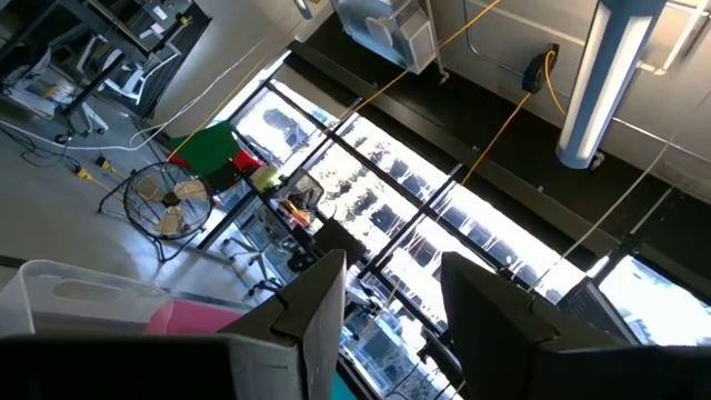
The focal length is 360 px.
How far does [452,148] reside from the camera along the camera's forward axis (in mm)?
3601

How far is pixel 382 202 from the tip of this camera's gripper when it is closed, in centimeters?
368.0

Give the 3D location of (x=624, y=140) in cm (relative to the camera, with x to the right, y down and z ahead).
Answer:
(214.8, -51.2, 287.2)

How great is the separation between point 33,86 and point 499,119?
12.728 feet

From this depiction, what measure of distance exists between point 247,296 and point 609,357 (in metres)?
3.263

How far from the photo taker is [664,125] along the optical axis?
99.19 inches

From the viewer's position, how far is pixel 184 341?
3.6 cm

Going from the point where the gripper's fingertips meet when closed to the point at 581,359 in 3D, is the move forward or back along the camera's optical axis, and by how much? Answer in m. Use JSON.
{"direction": "back", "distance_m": 0.061}

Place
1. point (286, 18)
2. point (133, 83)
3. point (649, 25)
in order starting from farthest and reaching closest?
1. point (286, 18)
2. point (133, 83)
3. point (649, 25)

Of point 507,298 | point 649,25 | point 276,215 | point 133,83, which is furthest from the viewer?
point 133,83

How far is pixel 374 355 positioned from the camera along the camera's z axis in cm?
321.9

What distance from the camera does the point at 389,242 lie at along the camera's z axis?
3613 mm

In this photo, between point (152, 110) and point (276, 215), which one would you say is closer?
point (276, 215)

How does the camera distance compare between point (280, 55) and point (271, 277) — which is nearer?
point (271, 277)

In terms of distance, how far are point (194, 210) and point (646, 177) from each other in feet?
11.964

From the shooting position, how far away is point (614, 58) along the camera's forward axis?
161.5 cm

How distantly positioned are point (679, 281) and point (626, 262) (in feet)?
1.153

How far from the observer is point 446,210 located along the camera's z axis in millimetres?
3591

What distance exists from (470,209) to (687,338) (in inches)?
73.54

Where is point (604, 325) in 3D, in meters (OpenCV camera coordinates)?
(0.759, 0.373, 1.097)

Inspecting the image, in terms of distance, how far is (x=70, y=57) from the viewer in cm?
282.2

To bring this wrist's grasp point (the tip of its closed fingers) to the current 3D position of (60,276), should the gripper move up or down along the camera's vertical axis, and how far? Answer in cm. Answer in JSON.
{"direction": "down", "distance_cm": 4.3}

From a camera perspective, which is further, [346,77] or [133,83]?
[346,77]

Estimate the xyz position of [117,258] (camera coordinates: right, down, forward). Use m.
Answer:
(-1.390, 0.313, 2.050)

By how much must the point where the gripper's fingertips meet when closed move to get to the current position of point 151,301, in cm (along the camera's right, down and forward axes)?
(-22.1, 8.1, 25.4)

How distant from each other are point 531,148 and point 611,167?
669mm

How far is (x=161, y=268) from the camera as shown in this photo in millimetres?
2342
